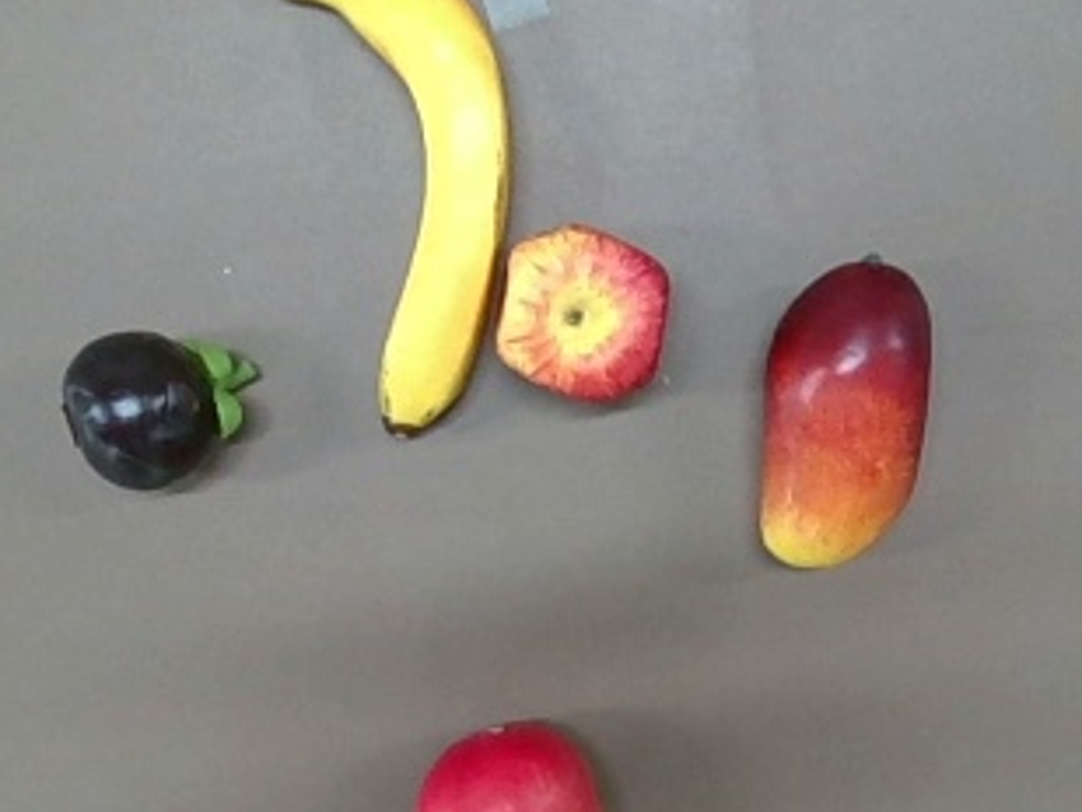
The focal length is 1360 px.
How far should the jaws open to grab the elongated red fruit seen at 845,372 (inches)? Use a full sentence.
The span of the elongated red fruit seen at 845,372 from edge to edge is 2.4 inches.

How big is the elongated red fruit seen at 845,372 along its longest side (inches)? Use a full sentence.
The estimated length of the elongated red fruit seen at 845,372 is 4.5 inches.

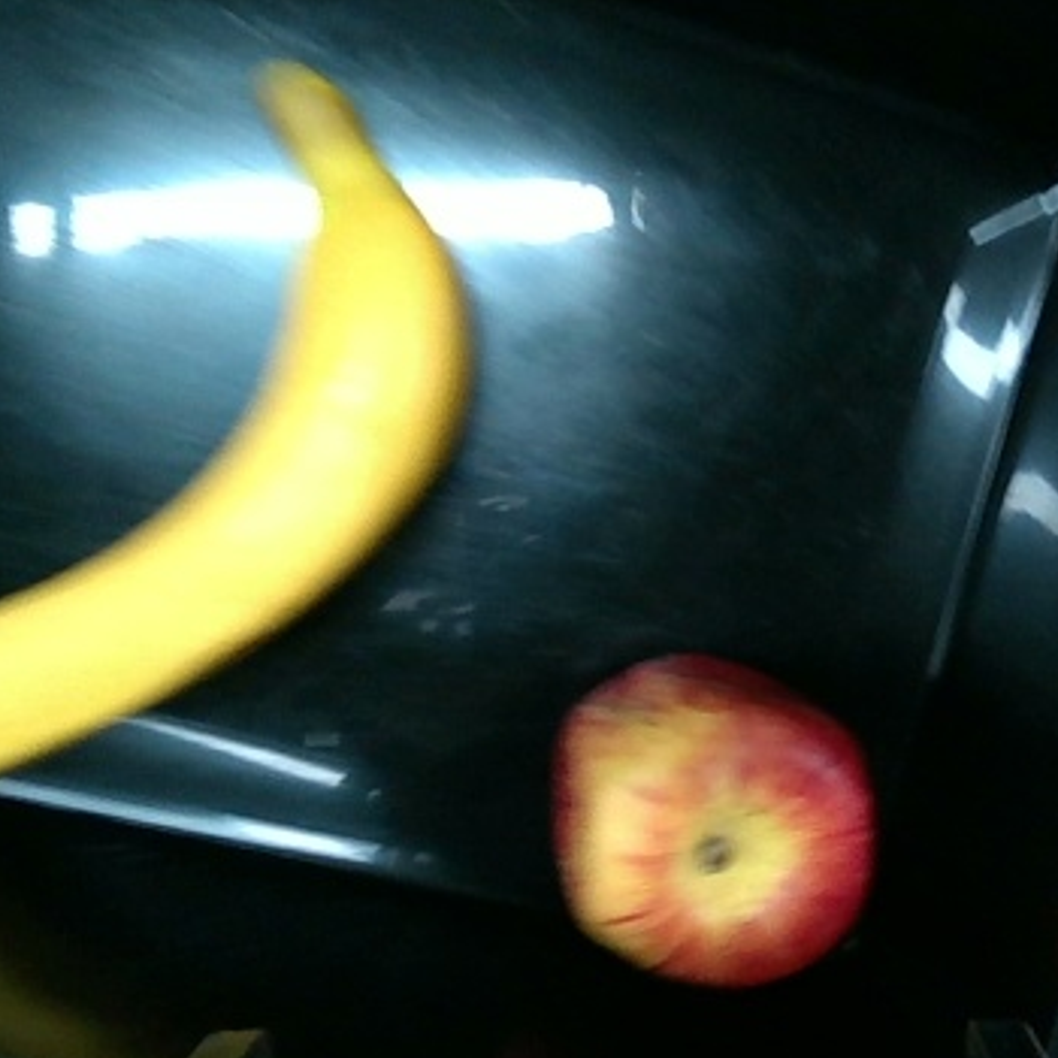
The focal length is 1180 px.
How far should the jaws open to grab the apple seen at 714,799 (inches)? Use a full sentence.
The span of the apple seen at 714,799 from edge to edge is 2.7 inches.

